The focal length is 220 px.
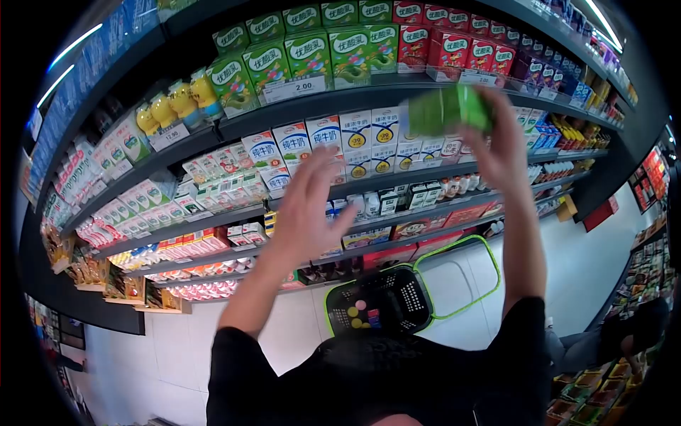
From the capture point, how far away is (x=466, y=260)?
54.78 inches

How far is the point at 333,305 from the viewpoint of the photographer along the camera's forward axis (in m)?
1.064

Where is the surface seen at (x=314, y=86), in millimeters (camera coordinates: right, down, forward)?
(-58, -212, 307)

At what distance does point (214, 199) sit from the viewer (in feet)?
1.572

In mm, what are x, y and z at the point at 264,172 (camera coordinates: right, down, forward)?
(-198, -104, 467)

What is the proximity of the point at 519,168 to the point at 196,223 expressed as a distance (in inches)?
32.41

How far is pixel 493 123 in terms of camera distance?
19.0 centimetres

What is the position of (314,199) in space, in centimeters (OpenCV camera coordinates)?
(-4.2, -2.1, 25.2)

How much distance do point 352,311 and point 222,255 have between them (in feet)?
2.653

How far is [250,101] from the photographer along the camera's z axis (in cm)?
30.0

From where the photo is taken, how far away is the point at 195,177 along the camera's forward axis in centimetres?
45.3

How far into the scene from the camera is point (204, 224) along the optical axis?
63.4cm

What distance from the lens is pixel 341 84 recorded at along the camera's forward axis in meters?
0.319

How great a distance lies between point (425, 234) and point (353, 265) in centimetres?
41.9

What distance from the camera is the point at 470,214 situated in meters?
1.005
